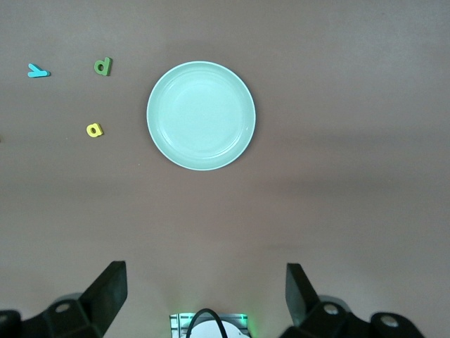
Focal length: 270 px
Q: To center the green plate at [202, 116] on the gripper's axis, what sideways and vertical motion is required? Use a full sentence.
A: To center the green plate at [202, 116] on the tool axis, the gripper moves 0.032 meters to the left and 0.119 meters up.
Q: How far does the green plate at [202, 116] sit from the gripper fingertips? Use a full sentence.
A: From the fingertips, the distance to the green plate comes to 0.390 meters.
